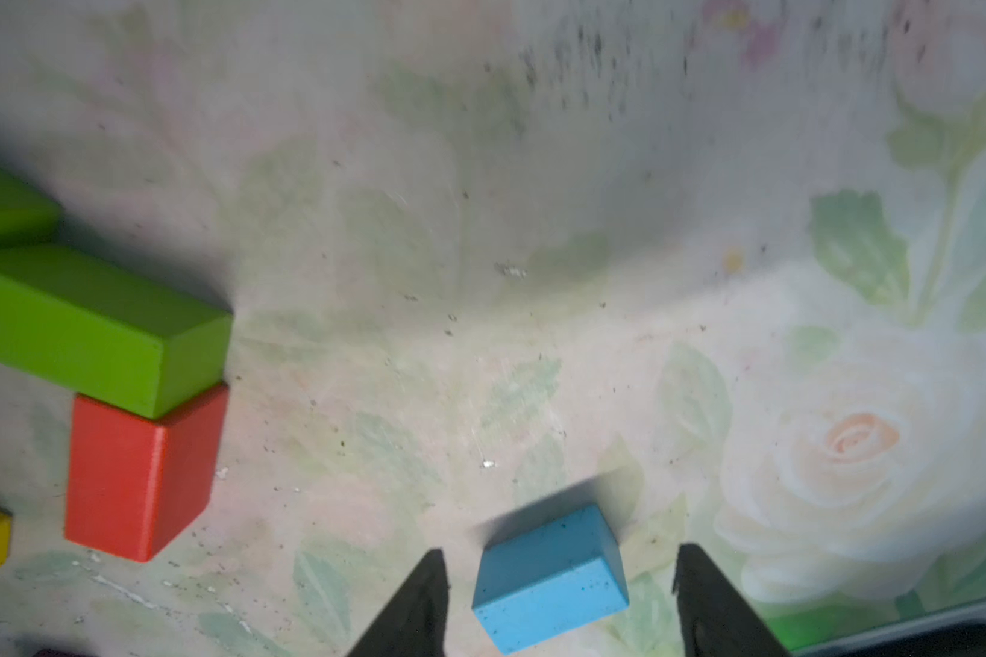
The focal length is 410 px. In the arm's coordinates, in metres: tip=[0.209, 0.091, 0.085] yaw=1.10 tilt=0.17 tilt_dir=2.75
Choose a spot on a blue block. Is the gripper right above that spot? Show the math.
Blue block: at (549, 576)
Spot straight below the gripper: (555, 403)
Error right in the image: about -0.002 m
Error up in the image: about -0.056 m
Image right, in the arm's axes = (cos(yaw), sin(yaw)) = (cos(1.10), sin(1.10)) = (0.454, 0.891)
Image up, in the arm's axes = (-sin(yaw), cos(yaw)) = (-0.891, 0.454)
Move = error right * image right + error up * image up = -0.002 * (0.454, 0.891) + (-0.056) * (-0.891, 0.454) = (0.049, -0.027) m
Target = tip + move = (0.209, 0.091) + (0.049, -0.027) = (0.258, 0.064) m
Distance to move = sqrt(0.049^2 + (-0.027)^2) = 0.056 m
Lined up (within 0.02 m)? 0.056 >= 0.02, so no
